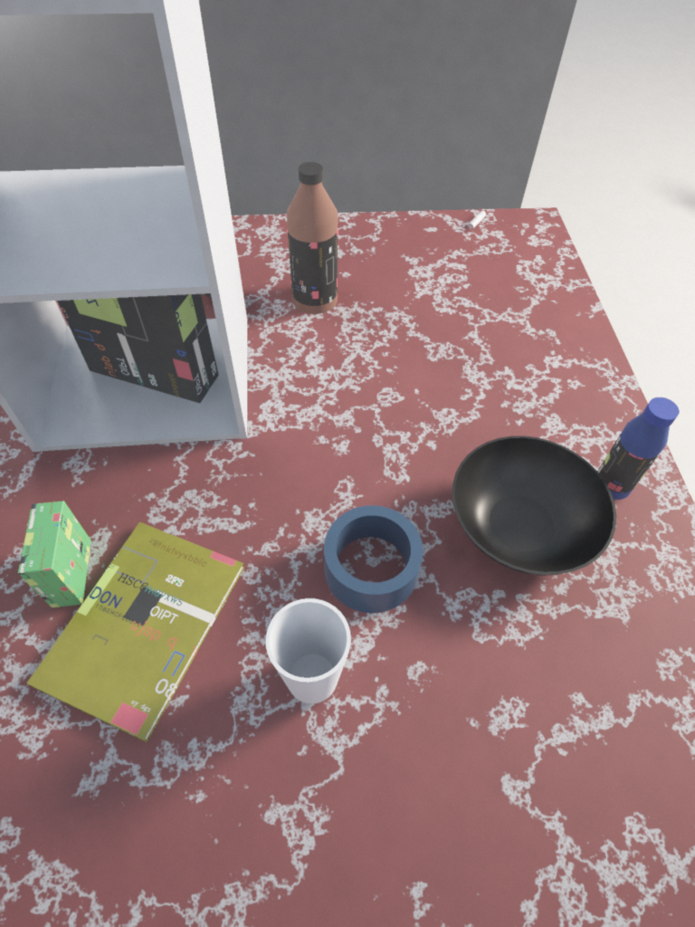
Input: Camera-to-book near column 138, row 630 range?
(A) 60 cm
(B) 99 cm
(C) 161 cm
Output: A
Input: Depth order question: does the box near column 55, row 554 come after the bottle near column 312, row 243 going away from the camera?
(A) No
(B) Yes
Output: A
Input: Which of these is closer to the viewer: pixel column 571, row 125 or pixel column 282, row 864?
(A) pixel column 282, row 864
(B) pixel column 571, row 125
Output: A
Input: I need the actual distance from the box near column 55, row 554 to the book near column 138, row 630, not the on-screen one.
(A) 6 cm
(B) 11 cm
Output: B
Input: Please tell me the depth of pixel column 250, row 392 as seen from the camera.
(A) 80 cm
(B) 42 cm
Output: A
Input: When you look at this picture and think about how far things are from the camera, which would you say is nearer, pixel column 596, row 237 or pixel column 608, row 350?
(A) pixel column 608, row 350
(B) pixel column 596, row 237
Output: A
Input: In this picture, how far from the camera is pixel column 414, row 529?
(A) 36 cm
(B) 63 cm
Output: B
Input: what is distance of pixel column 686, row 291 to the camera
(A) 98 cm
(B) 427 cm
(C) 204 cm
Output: C
